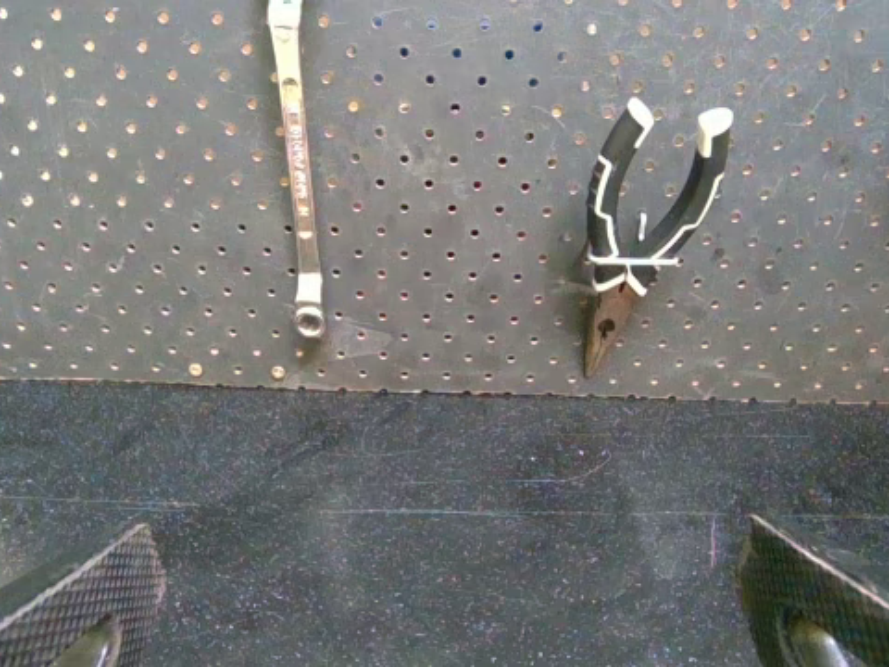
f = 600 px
Relative to the gripper, is the wrench at (295, 167) on the left? -> Yes
Compute the distance along the gripper's forward axis from the finger tips to the wrench at (295, 167). Give it in cm. Digits only. -> 23.4
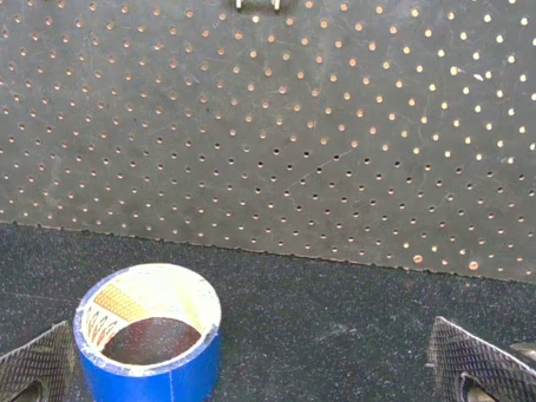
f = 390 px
Relative to the gripper, is the blue tape roll at (148, 341) on the left? -> Yes
Compute the distance along the gripper's forward axis from the finger tips to the blue tape roll at (148, 341). Give it in cm. Digits only. -> 12.6
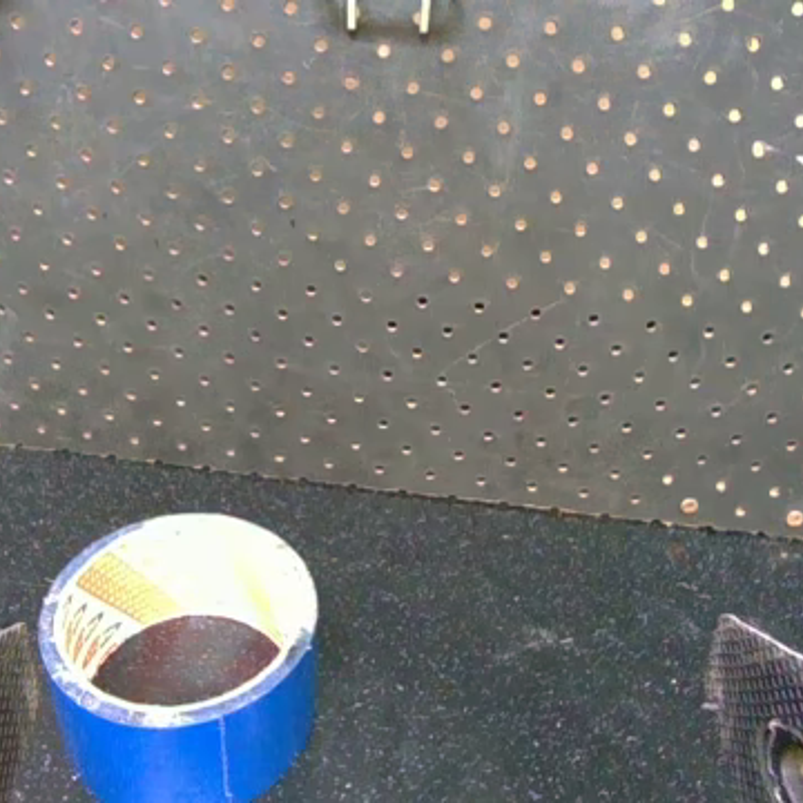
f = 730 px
Relative to the gripper, is the tape roll at (184, 661) on the left? -> Yes
Compute the distance along the gripper's forward axis from the finger tips to the tape roll at (184, 661). Give it in cm. Digits only. -> 12.6
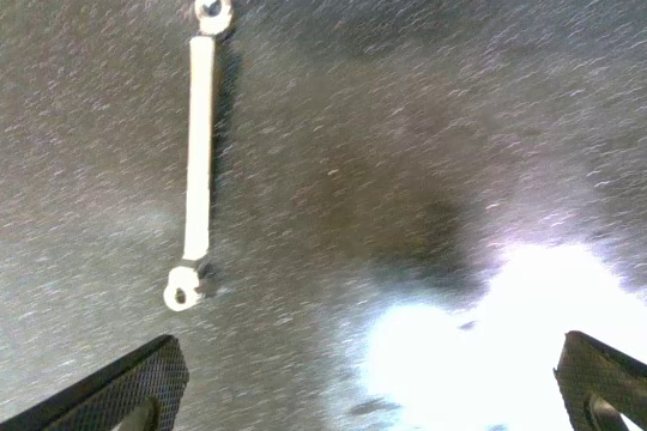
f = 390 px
Relative to the gripper, is the slim wrench at (200, 168) on the left? -> Yes
Compute the distance along the gripper's forward axis from the finger tips to the slim wrench at (200, 168). Give it in cm. Digits only. -> 14.7
